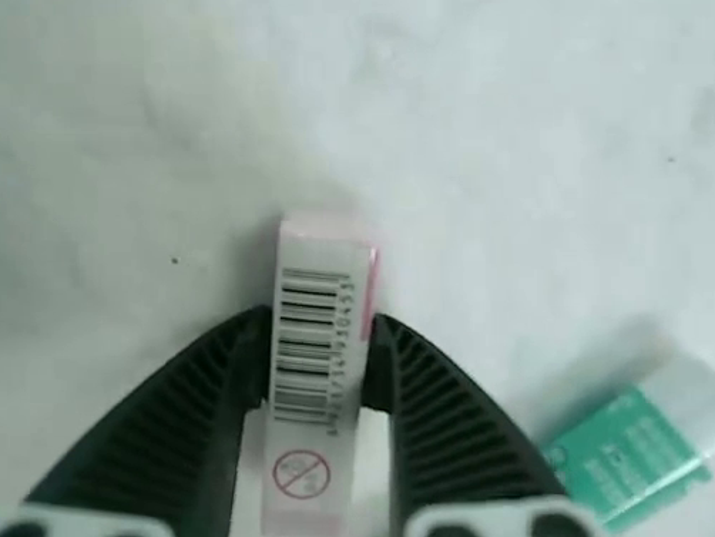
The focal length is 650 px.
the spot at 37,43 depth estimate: 4.5 inches
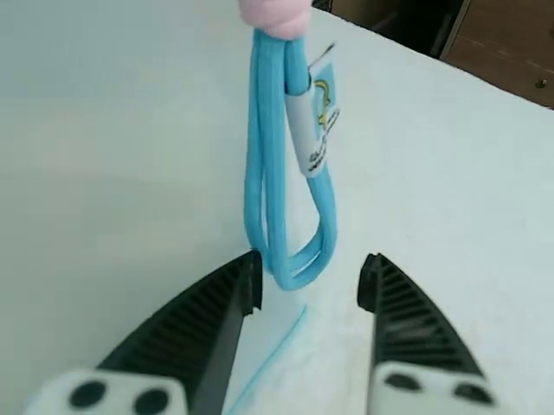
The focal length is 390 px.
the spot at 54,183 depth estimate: 10.9 inches
